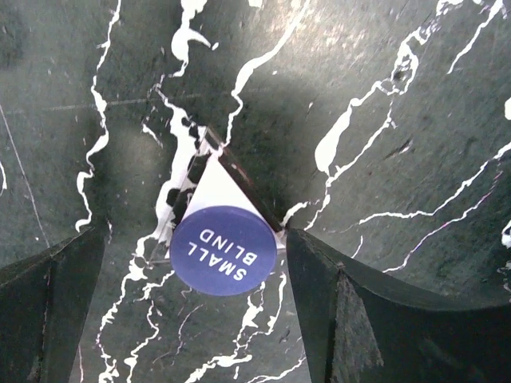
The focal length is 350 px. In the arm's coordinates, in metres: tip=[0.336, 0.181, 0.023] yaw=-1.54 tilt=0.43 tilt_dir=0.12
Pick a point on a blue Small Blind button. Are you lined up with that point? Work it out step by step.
Blue Small Blind button: at (223, 243)
Going straight down, the gripper lands at: (192, 235)
Error right in the picture ≈ 0.014 m
Error up in the picture ≈ -0.003 m
Picture right, in the arm's axes = (cos(yaw), sin(yaw)) = (cos(-1.54), sin(-1.54)) = (0.031, -1.000)
Picture up, in the arm's axes = (-sin(yaw), cos(yaw)) = (1.000, 0.031)
Move = error right · picture right + error up · picture up = 0.014 · (0.031, -1.000) + (-0.003) · (1.000, 0.031) = (-0.003, -0.014) m
Target = tip + move = (0.336, 0.181) + (-0.003, -0.014) = (0.333, 0.167) m
Distance to move = √((-0.003)² + (-0.014)²) = 0.014 m
Lined up (within 0.02 m)? 0.014 < 0.02, so yes
